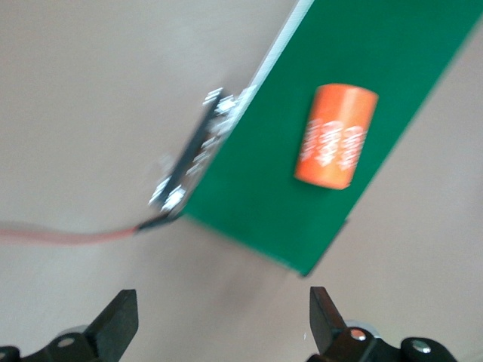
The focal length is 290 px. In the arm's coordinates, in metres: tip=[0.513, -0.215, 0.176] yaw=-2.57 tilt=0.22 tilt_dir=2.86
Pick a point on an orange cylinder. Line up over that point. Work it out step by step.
Orange cylinder: pixel (336, 136)
Where the gripper would land: (214, 218)
Error right in the image ≈ 0.106 m
Error up in the image ≈ 0.076 m
Image right, in the arm's axes = (cos(yaw), sin(yaw)) = (cos(-2.57), sin(-2.57)) = (-0.841, -0.541)
Image up, in the arm's axes = (-sin(yaw), cos(yaw)) = (0.541, -0.841)
Move = error right × image right + error up × image up = 0.106 × (-0.841, -0.541) + 0.076 × (0.541, -0.841) = (-0.048, -0.121) m
Target = tip + move = (0.513, -0.215) + (-0.048, -0.121) = (0.465, -0.336) m
Length of the move = √((-0.048)² + (-0.121)²) = 0.130 m
Lined up before moving (within 0.02 m)? 0.130 ≥ 0.02, so no
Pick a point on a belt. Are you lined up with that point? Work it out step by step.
Belt: pixel (302, 196)
Where the gripper would land: (214, 218)
Error right in the image ≈ 0.085 m
Error up in the image ≈ 0.016 m
Image right, in the arm's axes = (cos(yaw), sin(yaw)) = (cos(-2.57), sin(-2.57)) = (-0.841, -0.541)
Image up, in the arm's axes = (-sin(yaw), cos(yaw)) = (0.541, -0.841)
Move = error right × image right + error up × image up = 0.085 × (-0.841, -0.541) + 0.016 × (0.541, -0.841) = (-0.063, -0.059) m
Target = tip + move = (0.513, -0.215) + (-0.063, -0.059) = (0.450, -0.274) m
Length of the move = √((-0.063)² + (-0.059)²) = 0.086 m
Lined up (within 0.02 m)? 0.086 ≥ 0.02, so no
